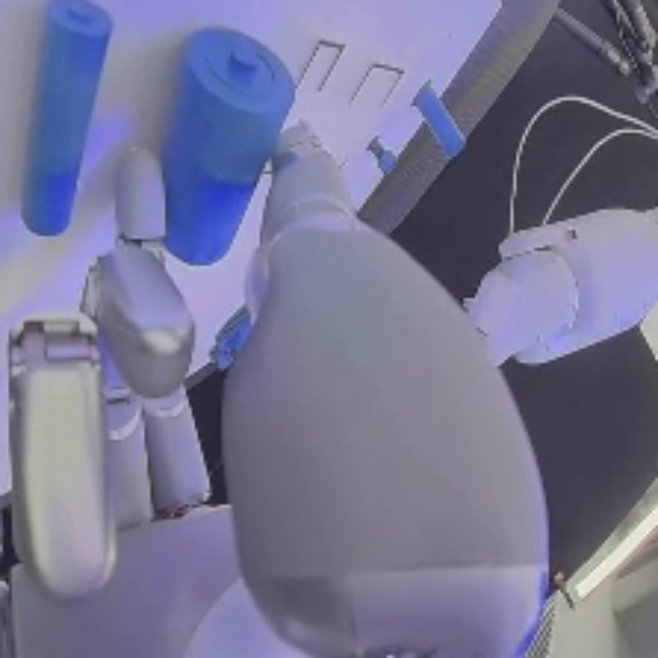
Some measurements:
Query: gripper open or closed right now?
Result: It looks open, with the fingers extended.
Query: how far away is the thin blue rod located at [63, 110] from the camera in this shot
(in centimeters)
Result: Along the camera's viewing axis, the thin blue rod located at [63, 110] is 6.2 centimetres out.
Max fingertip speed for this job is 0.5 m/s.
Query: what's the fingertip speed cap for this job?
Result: 0.5 m/s
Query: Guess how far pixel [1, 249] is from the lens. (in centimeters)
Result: In camera coordinates, pixel [1, 249] has a depth of 8.8 centimetres.
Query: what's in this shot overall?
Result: A grey robotic hand reaches over a white surface holding blue cylindrical parts and some smaller blue pieces, with another pale robot part off to the right.
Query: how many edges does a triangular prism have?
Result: A triangular prism has nine edges.
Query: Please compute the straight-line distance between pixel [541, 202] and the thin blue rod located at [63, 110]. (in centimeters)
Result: A straight line from pixel [541, 202] to the thin blue rod located at [63, 110] would be 87.4 centimetres long.
